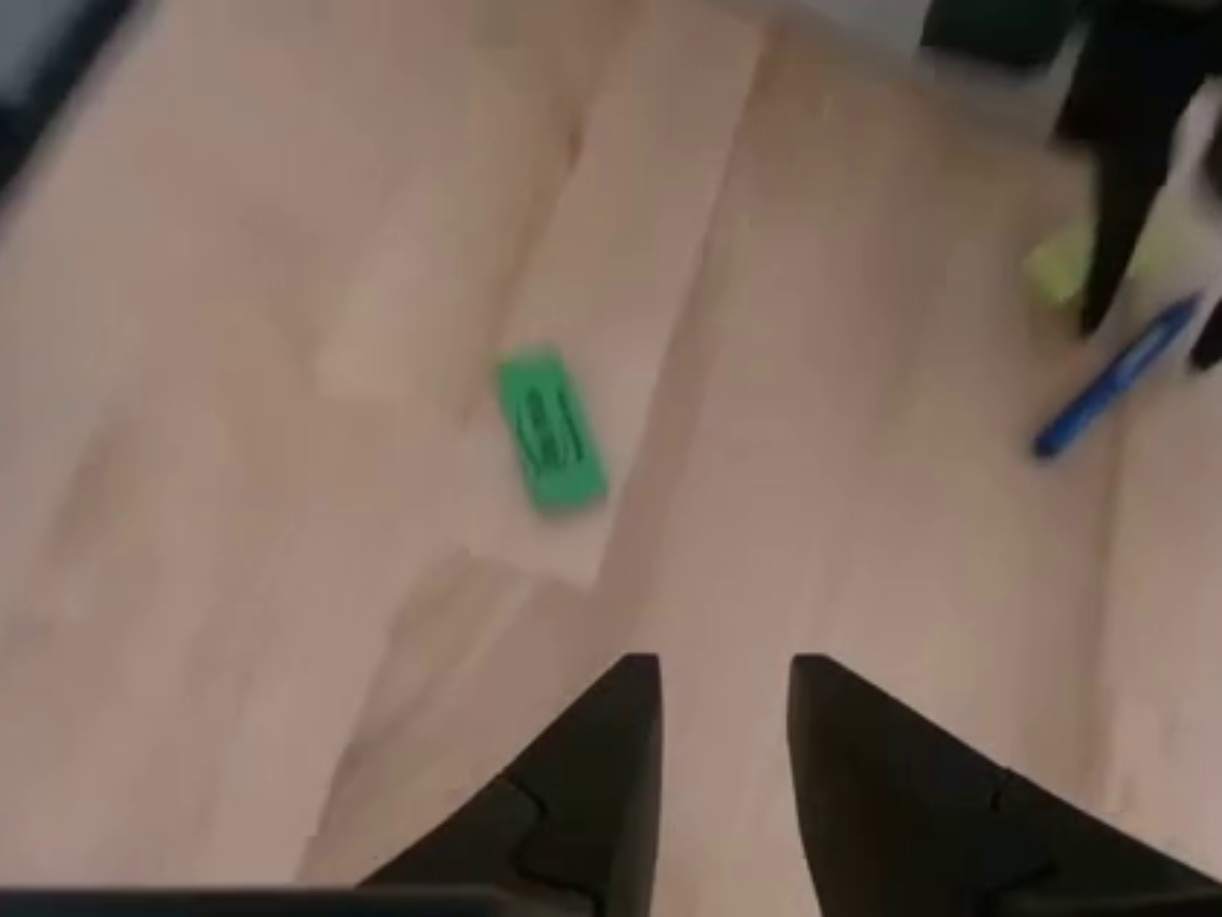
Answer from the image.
> With the camera looking straight north, which compass direction, west or east, leads from the blue pen located at <1168, 323> toward the green eraser located at <555, 448>?
west
> Suppose the picture is mirrored left-to-right. Is the blue pen located at <1168, 323> then to the left or right of the green eraser located at <555, 448>?
left
